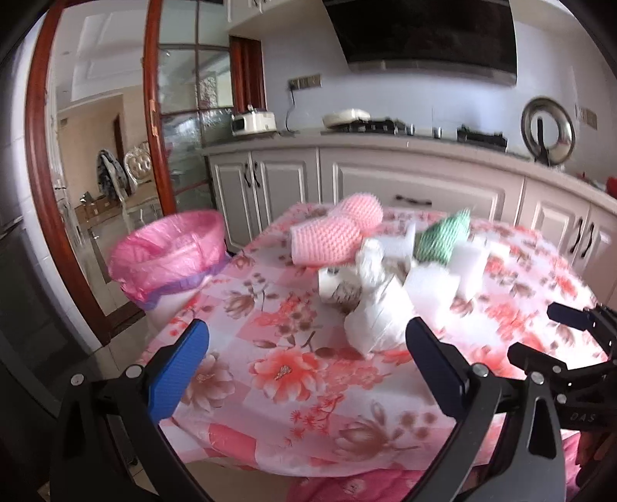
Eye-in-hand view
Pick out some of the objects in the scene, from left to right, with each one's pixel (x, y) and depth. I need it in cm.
1. white chair: [137, 161], 262.9 cm
2. white chair: [145, 194], 224.9 cm
3. pink foam net: [173, 248], 32.7 cm
4. white kitchen appliance: [253, 121], 121.6 cm
5. pink floral stool: [279, 388], 21.5 cm
6. white kitchen appliance: [348, 116], 95.5 cm
7. crumpled white paper: [381, 318], 21.6 cm
8. black gas stove: [388, 126], 82.9 cm
9. white foam block: [399, 248], 34.3 cm
10. white foam block: [431, 288], 25.4 cm
11. white foam block: [468, 261], 26.8 cm
12. white foam block: [501, 250], 36.2 cm

